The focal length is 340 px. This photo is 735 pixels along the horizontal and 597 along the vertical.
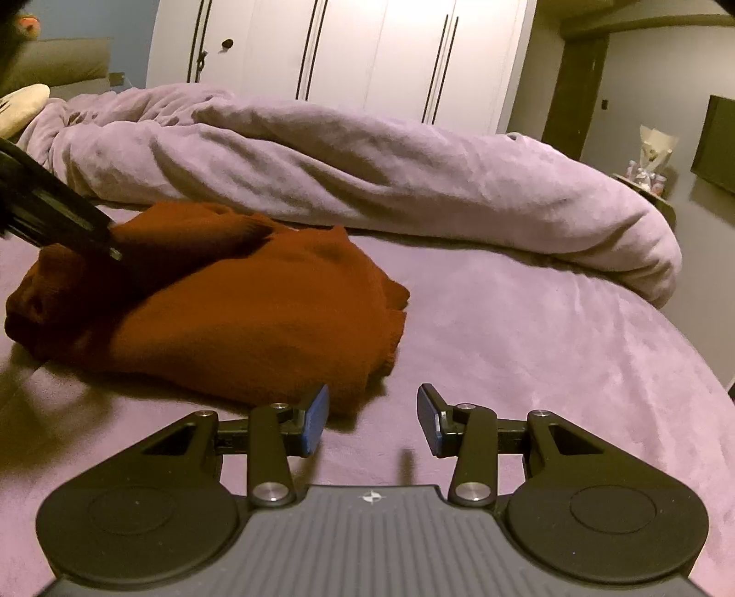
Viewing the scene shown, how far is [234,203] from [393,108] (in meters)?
1.862

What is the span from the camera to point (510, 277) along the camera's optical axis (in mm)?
394

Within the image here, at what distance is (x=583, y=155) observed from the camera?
243.5 cm

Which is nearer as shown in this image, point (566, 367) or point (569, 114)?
point (566, 367)

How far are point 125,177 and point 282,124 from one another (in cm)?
25.5

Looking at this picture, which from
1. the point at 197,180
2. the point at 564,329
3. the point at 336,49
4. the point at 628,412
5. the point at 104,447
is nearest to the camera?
the point at 104,447

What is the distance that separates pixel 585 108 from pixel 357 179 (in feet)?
10.799

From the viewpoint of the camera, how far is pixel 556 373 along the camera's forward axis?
25.7 centimetres

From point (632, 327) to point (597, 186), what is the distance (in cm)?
23.4

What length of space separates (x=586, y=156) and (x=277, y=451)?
3.321 m

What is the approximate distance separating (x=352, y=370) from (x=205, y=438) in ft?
0.308

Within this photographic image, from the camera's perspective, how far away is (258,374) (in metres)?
0.166

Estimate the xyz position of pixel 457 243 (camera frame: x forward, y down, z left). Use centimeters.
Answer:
(44.0, -8.8, -11.3)

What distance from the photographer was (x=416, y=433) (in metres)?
0.189

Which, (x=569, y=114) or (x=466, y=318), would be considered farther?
(x=569, y=114)

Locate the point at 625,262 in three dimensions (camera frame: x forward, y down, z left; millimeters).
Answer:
(448, -76, -417)

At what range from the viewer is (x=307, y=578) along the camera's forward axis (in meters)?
0.037

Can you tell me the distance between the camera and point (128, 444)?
13.8cm

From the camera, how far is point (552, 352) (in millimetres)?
283

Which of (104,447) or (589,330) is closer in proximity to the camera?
(104,447)

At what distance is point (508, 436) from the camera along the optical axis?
0.086 meters

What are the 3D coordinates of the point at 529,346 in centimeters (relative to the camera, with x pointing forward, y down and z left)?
(28.4, 3.3, -14.1)

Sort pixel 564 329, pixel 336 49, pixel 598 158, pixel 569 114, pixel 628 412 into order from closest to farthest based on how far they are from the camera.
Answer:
pixel 628 412 < pixel 564 329 < pixel 336 49 < pixel 598 158 < pixel 569 114
